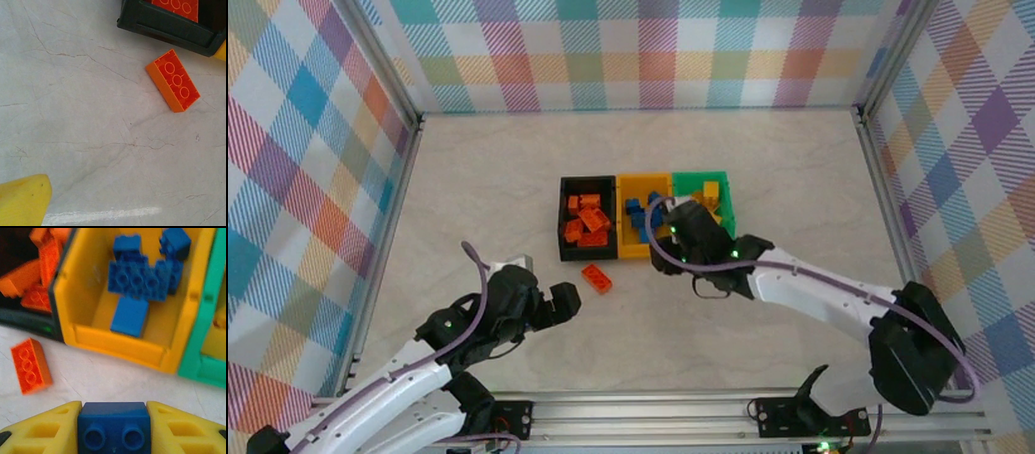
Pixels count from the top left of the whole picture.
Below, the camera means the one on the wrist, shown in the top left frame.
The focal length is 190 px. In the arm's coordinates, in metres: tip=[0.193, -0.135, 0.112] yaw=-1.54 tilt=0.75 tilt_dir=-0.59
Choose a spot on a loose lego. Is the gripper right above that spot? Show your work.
Loose lego: pixel (173, 80)
Going straight down, the gripper lands at: (94, 161)
Error right in the image ≈ 0.083 m
Error up in the image ≈ 0.087 m
Image right, in the arm's axes = (cos(yaw), sin(yaw)) = (cos(-1.54), sin(-1.54)) = (0.031, -1.000)
Image up, in the arm's axes = (-sin(yaw), cos(yaw)) = (1.000, 0.031)
Move = error right × image right + error up × image up = 0.083 × (0.031, -1.000) + 0.087 × (1.000, 0.031) = (0.090, -0.080) m
Goal = tip + move = (0.193, -0.135) + (0.090, -0.080) = (0.283, -0.215) m
Length of the move = √(0.090² + (-0.080)²) = 0.120 m
Lined up (within 0.02 m)? 0.120 ≥ 0.02, so no
